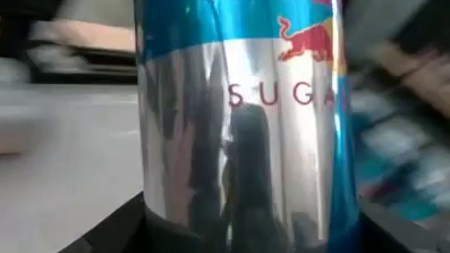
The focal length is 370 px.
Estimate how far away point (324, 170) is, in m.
0.08
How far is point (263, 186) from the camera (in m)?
0.07
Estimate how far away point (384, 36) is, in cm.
207.5
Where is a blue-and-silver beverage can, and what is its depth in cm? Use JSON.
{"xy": [242, 143], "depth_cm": 7.4}
